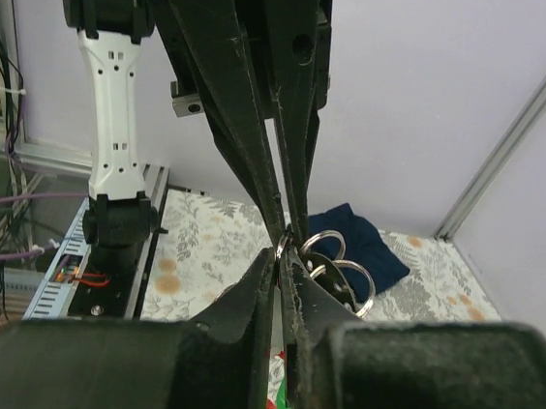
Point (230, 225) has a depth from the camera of 75 cm.
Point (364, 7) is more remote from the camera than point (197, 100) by 49 cm.
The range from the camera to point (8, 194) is 66 cm.
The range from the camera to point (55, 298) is 51 cm.
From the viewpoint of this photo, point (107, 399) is 3 cm away.
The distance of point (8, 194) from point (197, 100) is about 63 cm.
